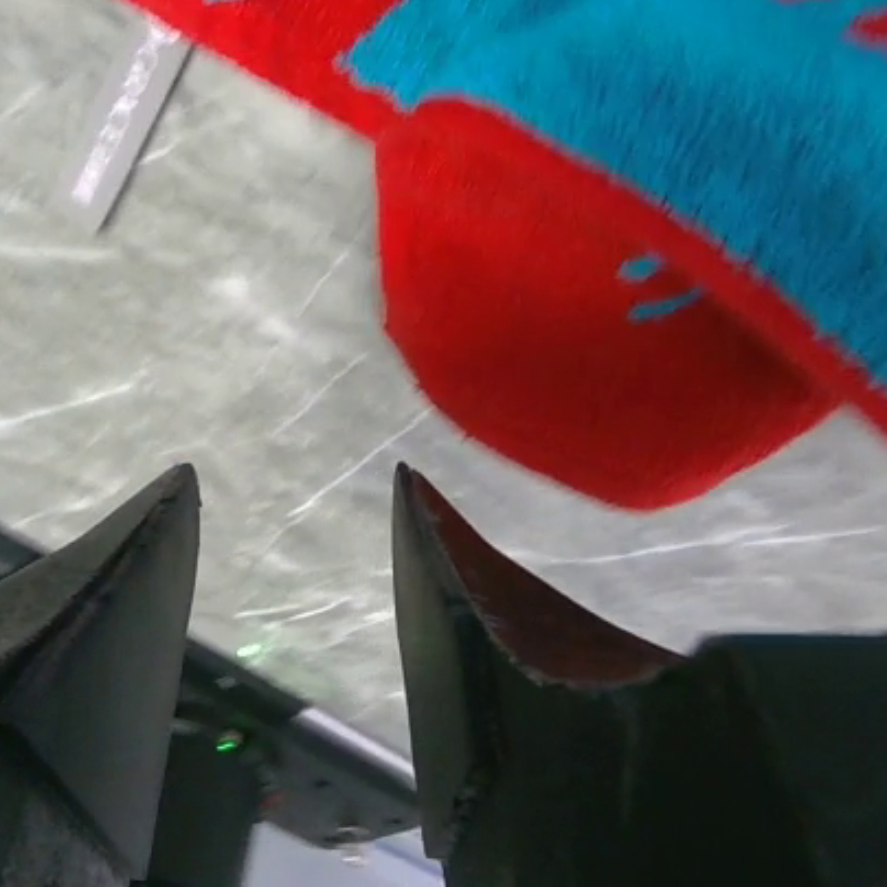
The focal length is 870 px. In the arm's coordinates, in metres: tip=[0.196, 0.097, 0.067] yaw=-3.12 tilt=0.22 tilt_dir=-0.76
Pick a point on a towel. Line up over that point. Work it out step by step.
Towel: at (679, 104)
Going straight down, the gripper lands at: (341, 292)
Offset right in the picture ≈ 0.050 m
Offset up in the picture ≈ 0.064 m
Picture right, in the arm's axes = (cos(yaw), sin(yaw)) = (cos(-3.12), sin(-3.12)) = (-1.000, -0.022)
Picture up, in the arm's axes = (-sin(yaw), cos(yaw)) = (0.022, -1.000)
Move = offset right × picture right + offset up × picture up = 0.050 × (-1.000, -0.022) + 0.064 × (0.022, -1.000) = (-0.049, -0.065) m
New position = tip + move = (0.196, 0.097) + (-0.049, -0.065) = (0.147, 0.032) m
Distance to move = √((-0.049)² + (-0.065)²) = 0.081 m
Already lined up (within 0.02 m)? 0.081 ≥ 0.02, so no
